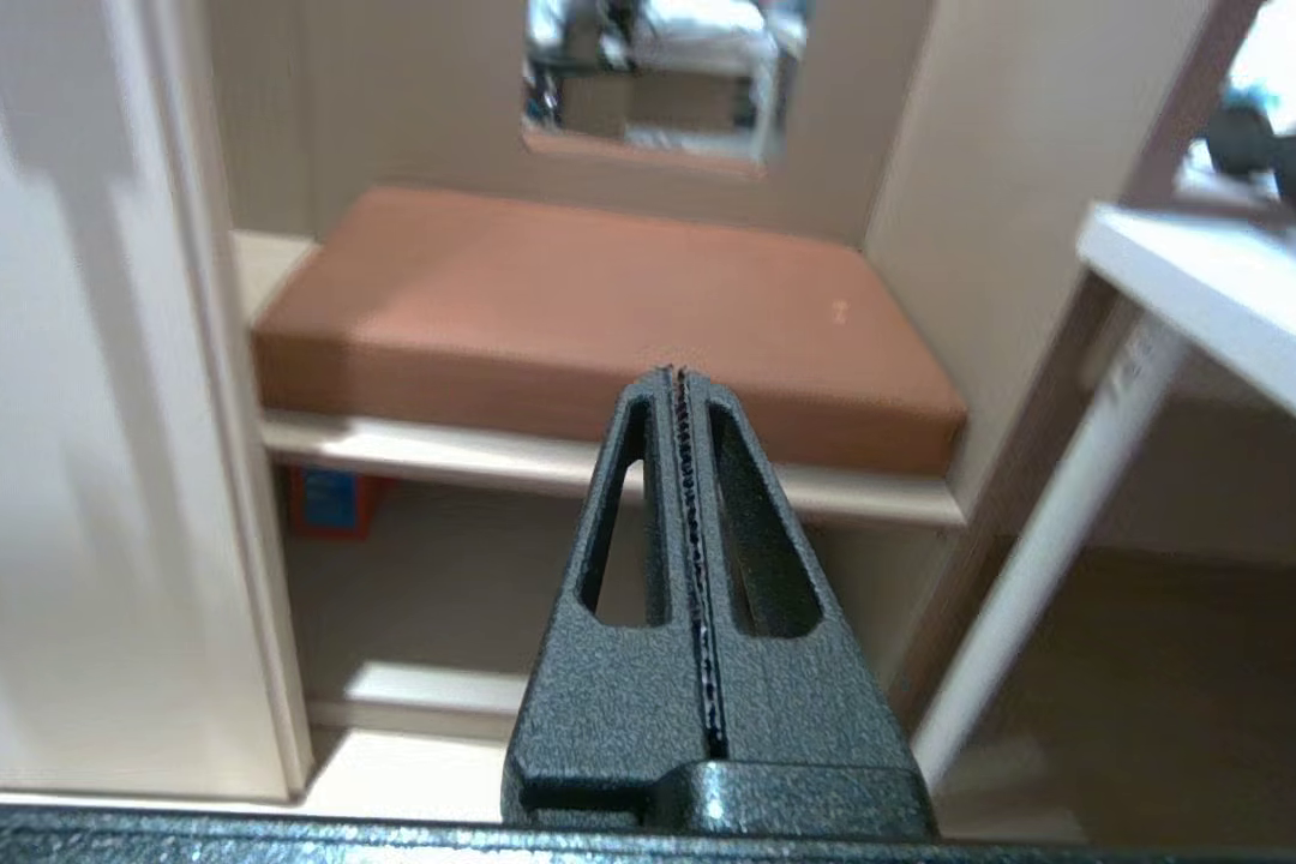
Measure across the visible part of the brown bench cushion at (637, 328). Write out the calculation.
Physical size: about 67.3 cm
Endpoints: (281, 291), (935, 360)
Size in the image = sqrt((935 - 281)^2 + (360 - 291)^2) = 658 px
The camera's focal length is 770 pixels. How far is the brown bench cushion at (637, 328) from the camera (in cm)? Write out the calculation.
Distance from the camera = focal length * physical size / size in the image = 770 * 67.3 / 658 = 78.8 cm
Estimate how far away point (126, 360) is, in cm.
55.3
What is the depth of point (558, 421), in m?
0.750
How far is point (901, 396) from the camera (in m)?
0.740
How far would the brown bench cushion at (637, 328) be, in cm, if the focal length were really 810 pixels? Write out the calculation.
Distance from the camera = focal length * physical size / size in the image = 810 * 67.3 / 658 = 82.8 cm
